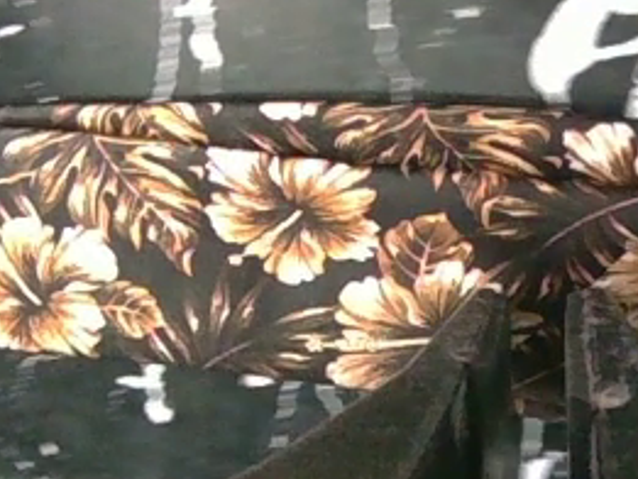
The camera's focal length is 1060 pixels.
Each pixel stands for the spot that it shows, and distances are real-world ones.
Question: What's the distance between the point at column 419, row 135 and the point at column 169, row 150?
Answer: Best guess: 3.8 centimetres.

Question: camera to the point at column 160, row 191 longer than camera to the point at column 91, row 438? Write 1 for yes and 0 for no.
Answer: 0

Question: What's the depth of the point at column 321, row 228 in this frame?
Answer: Around 15.9 centimetres.

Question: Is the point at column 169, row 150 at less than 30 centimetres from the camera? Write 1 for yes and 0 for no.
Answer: 1

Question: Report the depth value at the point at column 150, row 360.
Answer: Somewhere near 18.2 centimetres.

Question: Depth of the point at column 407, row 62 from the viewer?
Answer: Depth: 14.9 centimetres.

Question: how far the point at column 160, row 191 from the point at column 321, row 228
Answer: roughly 2.6 centimetres

